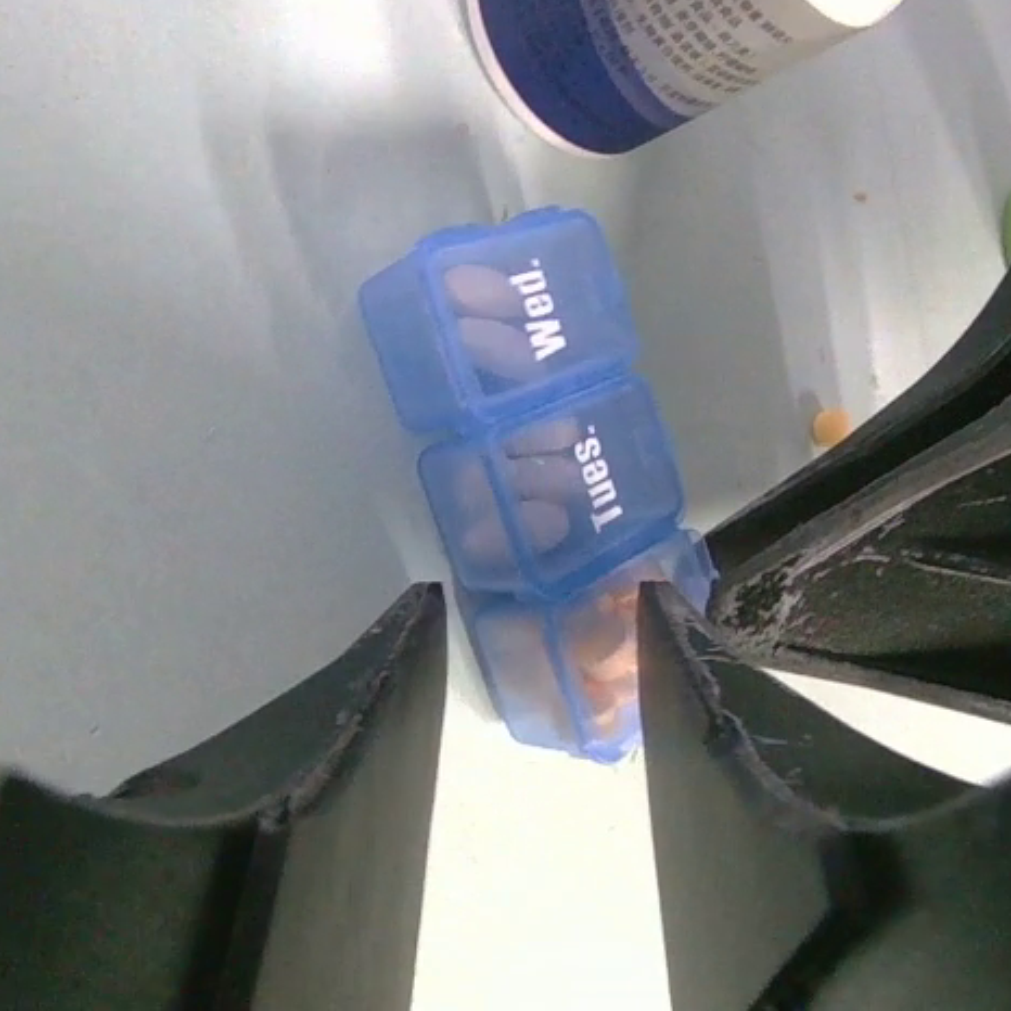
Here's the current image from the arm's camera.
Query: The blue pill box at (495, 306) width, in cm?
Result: 4.0
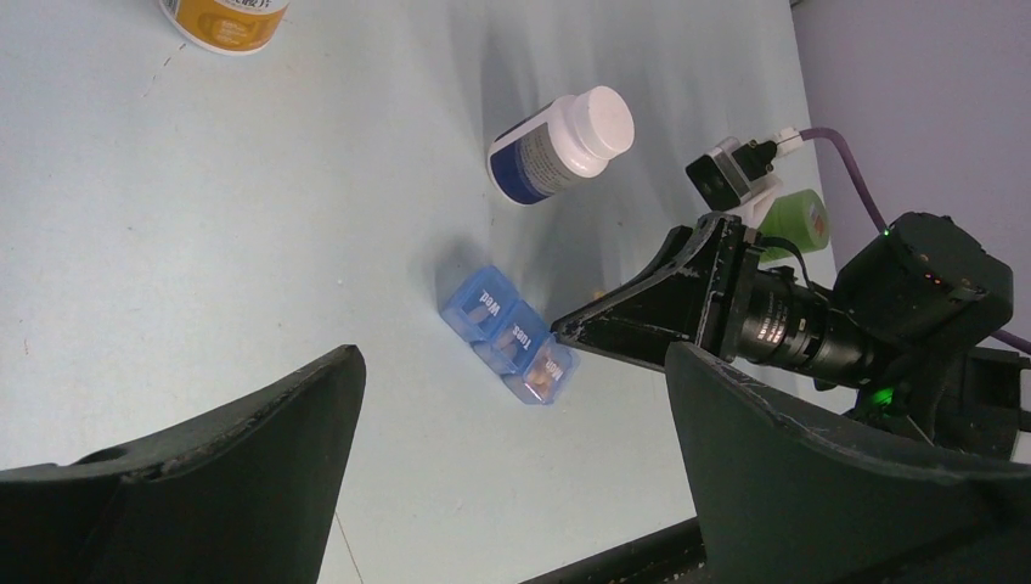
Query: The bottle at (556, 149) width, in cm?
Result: 4.7
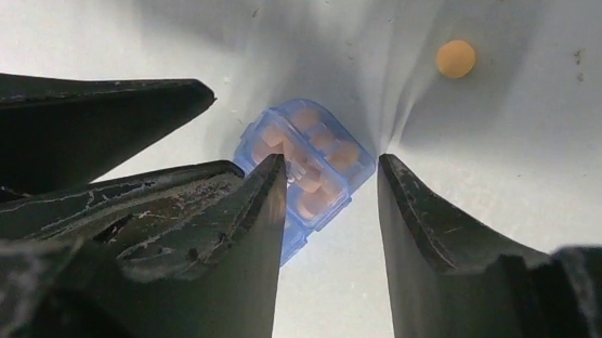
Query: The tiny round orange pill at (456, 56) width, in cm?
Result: 1.1
